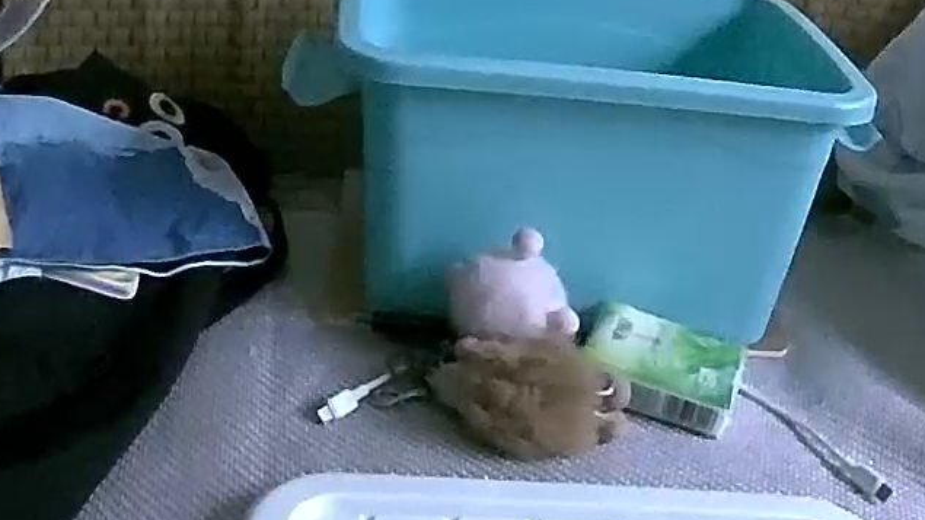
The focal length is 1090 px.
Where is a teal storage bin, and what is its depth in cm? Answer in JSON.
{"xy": [657, 123], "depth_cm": 48.5}
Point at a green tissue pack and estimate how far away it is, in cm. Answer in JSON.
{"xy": [682, 379], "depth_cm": 49.9}
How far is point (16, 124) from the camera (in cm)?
53.5
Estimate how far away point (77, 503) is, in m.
0.411
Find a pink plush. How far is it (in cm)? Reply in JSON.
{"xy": [504, 293], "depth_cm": 48.6}
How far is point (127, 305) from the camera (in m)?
0.511
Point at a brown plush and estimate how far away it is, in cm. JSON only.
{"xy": [536, 398], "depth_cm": 46.3}
